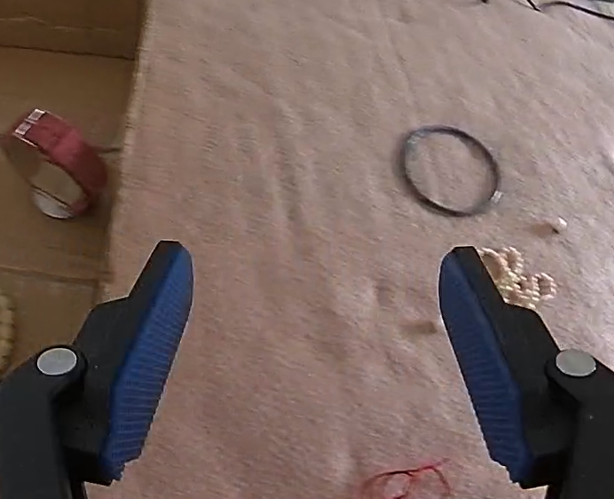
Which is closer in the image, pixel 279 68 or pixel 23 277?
pixel 23 277

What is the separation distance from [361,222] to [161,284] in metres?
0.220

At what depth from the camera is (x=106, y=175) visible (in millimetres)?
247

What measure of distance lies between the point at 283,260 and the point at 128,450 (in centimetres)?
21.6

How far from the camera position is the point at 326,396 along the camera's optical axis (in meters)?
0.263

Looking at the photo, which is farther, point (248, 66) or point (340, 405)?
point (248, 66)

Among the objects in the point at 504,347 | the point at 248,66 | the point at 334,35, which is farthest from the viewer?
the point at 334,35

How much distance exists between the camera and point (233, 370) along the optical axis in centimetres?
26.0

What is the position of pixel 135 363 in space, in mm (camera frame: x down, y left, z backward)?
(20, 28, -86)

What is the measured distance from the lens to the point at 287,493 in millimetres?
238

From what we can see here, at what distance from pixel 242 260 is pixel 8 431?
22.4cm

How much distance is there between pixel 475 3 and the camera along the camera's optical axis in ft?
1.476

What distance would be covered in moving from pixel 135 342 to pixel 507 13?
485 millimetres

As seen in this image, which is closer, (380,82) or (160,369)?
(160,369)

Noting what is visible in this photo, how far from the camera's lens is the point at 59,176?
258mm

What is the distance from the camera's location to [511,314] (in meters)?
0.093

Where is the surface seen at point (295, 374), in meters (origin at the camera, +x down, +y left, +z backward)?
(0.062, 0.006, -0.265)

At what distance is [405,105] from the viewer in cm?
36.6

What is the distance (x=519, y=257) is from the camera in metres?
0.321

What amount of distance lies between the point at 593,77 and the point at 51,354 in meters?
0.494

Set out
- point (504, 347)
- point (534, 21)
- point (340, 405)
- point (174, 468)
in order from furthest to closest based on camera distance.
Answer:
point (534, 21), point (340, 405), point (174, 468), point (504, 347)

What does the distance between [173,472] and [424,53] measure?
13.42 inches

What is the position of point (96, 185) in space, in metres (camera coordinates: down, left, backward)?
(-0.027, 0.100, -0.245)
